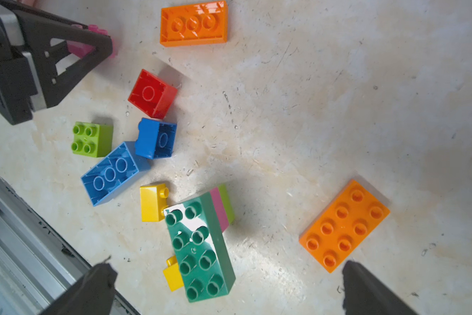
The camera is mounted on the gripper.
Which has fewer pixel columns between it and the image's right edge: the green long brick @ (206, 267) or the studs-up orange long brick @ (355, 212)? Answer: The studs-up orange long brick.
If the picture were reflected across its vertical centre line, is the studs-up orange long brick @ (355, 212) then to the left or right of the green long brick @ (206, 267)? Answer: Left.
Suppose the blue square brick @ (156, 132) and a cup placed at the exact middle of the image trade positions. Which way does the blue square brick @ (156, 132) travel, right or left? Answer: Right.
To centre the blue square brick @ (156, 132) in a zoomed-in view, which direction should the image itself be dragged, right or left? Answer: Right.
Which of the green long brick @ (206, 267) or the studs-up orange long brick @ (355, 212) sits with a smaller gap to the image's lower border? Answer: The green long brick.
